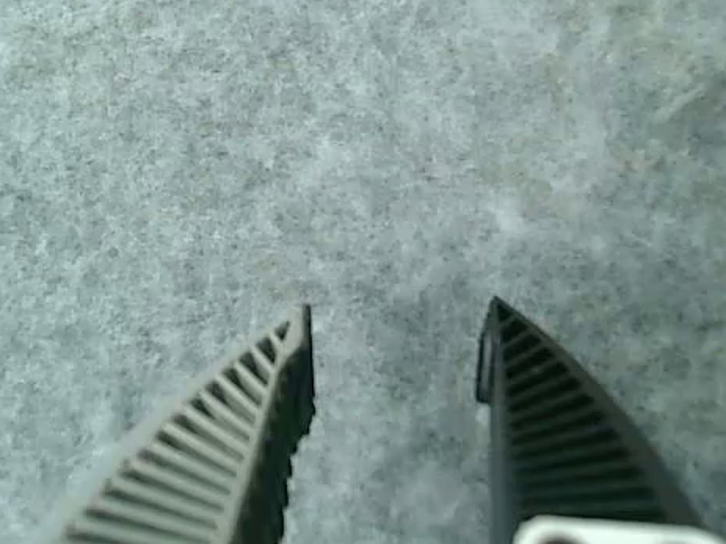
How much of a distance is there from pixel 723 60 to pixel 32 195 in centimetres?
14.1

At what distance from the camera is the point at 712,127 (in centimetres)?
12.9

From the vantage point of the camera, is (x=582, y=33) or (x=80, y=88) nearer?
(x=582, y=33)

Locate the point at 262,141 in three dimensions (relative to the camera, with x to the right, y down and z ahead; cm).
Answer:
(-2.0, -2.6, 14.3)

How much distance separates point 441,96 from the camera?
138 mm

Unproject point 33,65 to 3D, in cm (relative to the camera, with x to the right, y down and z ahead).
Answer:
(-7.4, -4.6, 15.9)

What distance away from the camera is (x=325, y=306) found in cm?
13.5

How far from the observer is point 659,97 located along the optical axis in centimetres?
13.1

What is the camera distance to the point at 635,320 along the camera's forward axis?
12.6 centimetres

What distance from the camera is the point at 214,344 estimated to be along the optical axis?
137mm

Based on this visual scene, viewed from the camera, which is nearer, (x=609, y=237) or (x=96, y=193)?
(x=609, y=237)

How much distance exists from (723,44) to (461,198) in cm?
5.6

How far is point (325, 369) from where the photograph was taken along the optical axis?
0.435 feet

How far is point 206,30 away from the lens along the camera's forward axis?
151mm

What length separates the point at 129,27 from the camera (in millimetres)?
155

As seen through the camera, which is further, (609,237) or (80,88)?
(80,88)

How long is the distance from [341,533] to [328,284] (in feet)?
0.145

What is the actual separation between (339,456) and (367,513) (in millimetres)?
11

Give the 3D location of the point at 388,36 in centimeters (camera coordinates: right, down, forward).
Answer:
(0.5, -4.7, 14.2)

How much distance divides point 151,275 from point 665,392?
98mm

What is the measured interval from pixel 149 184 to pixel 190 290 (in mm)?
25
